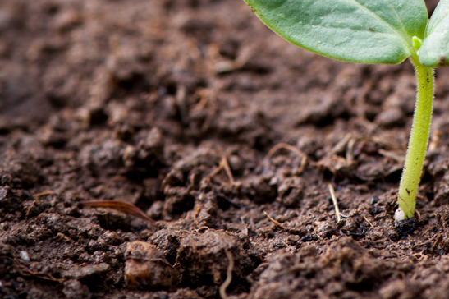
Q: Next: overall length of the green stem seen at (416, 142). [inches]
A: That's around 0.9 in.
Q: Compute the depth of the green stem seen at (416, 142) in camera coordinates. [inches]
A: Roughly 6.3 in from the viewpoint.
